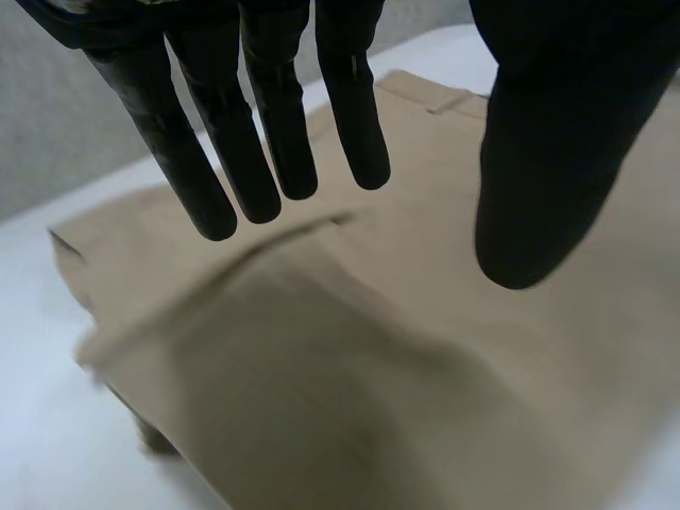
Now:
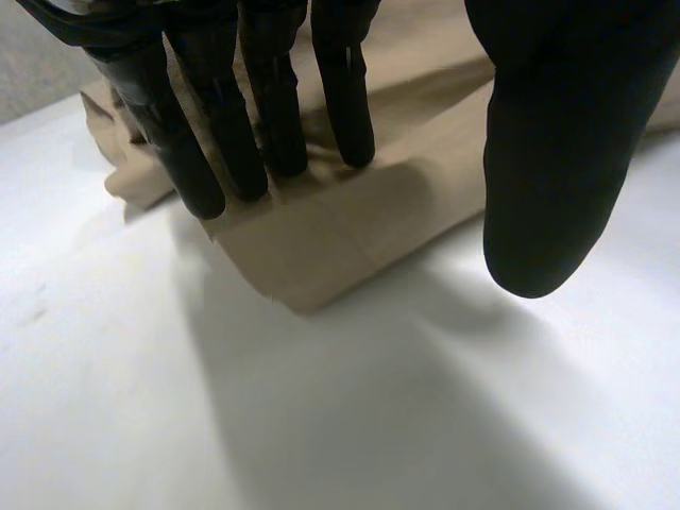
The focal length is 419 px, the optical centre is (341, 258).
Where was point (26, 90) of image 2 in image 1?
out of view
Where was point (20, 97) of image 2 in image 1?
out of view
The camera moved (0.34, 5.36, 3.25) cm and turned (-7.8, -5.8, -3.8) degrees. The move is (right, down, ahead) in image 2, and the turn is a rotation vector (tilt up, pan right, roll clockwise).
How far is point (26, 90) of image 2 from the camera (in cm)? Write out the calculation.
Match in image 1: out of view, so can't triangulate
Depth by eye ~ 62.0 cm
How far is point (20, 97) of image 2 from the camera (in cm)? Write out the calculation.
Match in image 1: out of view, so can't triangulate
Depth by eye ~ 62.0 cm
